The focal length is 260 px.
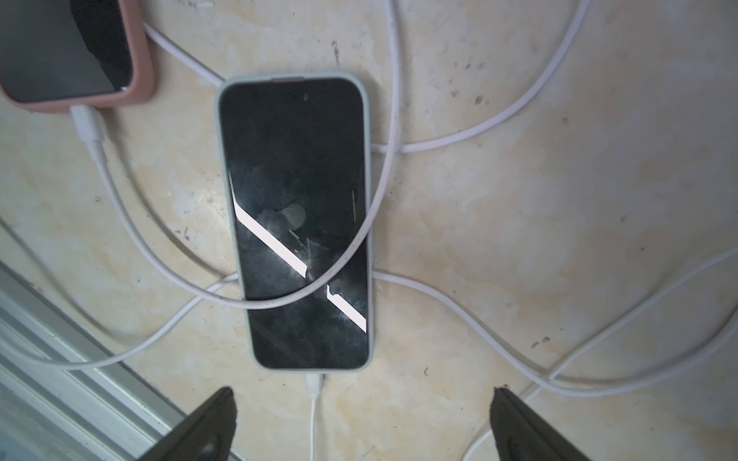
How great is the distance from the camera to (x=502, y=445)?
8.4cm

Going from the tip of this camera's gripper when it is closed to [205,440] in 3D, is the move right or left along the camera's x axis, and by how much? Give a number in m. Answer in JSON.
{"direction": "left", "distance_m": 0.047}

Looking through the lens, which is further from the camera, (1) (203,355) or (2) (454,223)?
(1) (203,355)

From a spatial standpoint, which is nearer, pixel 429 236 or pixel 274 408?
pixel 429 236

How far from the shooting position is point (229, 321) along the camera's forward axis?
0.165m

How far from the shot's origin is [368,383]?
168 millimetres

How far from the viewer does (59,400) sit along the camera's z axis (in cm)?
18.1

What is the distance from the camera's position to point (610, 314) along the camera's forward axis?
15.1cm

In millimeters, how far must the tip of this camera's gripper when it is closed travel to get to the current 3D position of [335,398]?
93

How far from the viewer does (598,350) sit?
0.156 metres

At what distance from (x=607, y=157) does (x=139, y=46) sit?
0.244 m

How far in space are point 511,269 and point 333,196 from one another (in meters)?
0.108

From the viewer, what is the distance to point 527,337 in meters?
0.157

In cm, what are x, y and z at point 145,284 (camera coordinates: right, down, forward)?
(-13.7, 2.6, 16.2)

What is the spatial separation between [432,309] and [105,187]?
20.3 cm

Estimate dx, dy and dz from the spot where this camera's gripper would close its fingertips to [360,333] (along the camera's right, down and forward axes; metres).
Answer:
(-0.003, 0.001, 0.056)

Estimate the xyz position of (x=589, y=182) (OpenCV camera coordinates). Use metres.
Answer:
(0.120, -0.028, 0.137)

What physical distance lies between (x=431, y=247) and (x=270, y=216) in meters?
0.091

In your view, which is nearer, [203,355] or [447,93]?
[447,93]

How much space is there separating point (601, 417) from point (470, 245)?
139 millimetres

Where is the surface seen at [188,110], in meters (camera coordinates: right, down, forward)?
(-0.096, -0.065, 0.140)

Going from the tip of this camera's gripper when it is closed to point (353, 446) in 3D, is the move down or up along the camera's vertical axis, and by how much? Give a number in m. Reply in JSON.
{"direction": "down", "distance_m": 0.083}

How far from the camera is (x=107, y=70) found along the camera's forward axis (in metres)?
0.128

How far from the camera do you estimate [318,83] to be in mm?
120
